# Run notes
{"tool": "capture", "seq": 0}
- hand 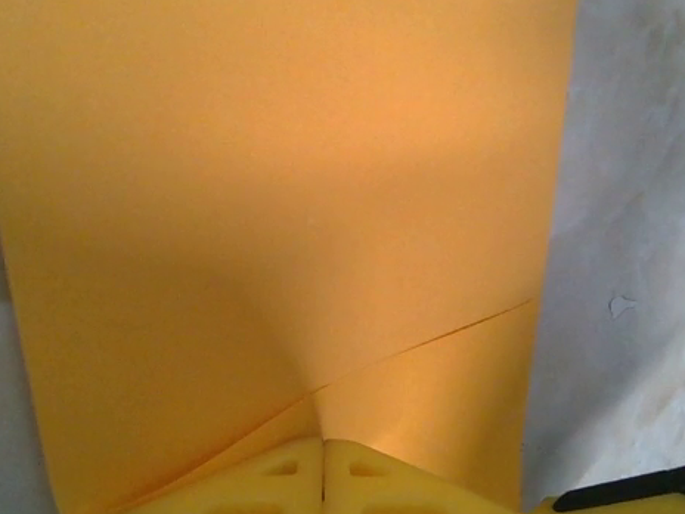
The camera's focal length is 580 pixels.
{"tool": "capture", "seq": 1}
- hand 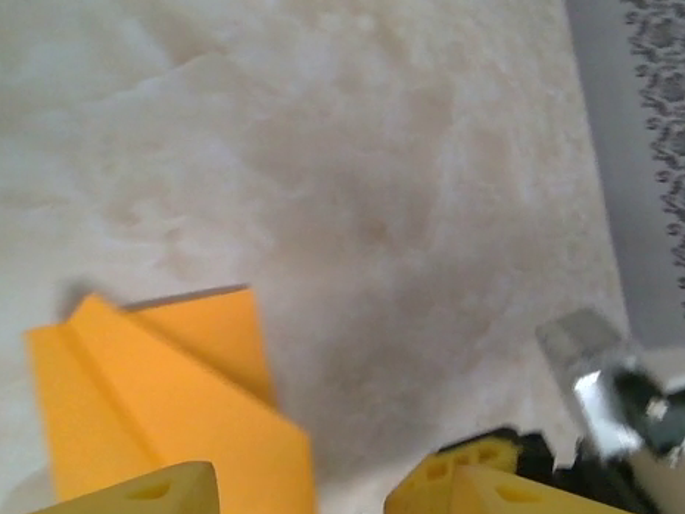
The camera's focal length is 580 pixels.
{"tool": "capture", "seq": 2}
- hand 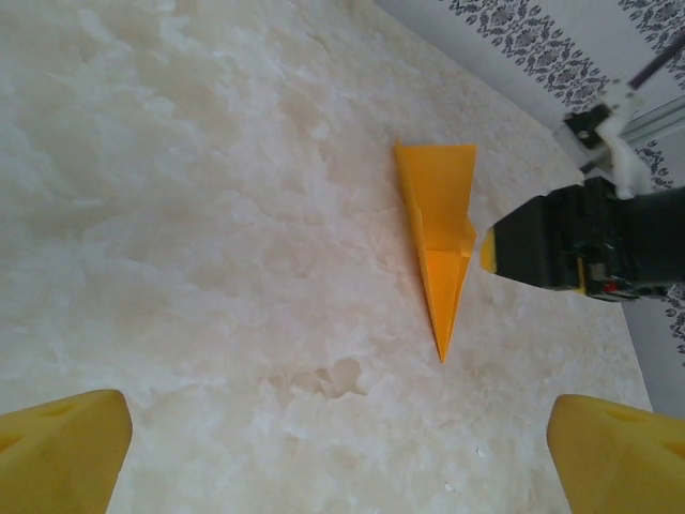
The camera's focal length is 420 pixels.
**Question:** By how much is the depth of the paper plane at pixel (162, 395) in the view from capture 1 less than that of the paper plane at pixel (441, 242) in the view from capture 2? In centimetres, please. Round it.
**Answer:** 17 centimeters

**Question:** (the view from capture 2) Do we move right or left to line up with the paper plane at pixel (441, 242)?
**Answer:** Right

